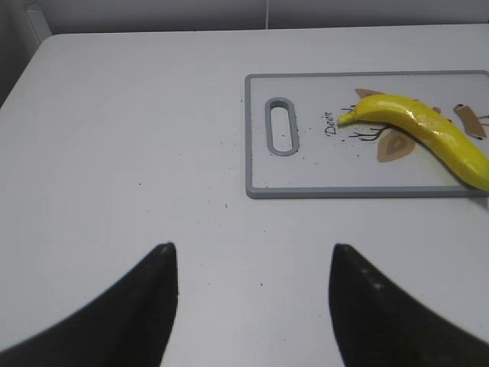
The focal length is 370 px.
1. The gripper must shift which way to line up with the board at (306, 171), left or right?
right
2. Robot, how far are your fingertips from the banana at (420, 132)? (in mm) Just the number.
400
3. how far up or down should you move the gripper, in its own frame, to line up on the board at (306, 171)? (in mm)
down 81
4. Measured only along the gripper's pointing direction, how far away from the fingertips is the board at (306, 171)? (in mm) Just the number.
312
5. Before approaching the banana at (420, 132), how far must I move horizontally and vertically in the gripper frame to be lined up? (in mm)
right 204 and down 42
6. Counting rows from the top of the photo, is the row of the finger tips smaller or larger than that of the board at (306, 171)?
larger
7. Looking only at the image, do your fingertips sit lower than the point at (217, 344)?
no
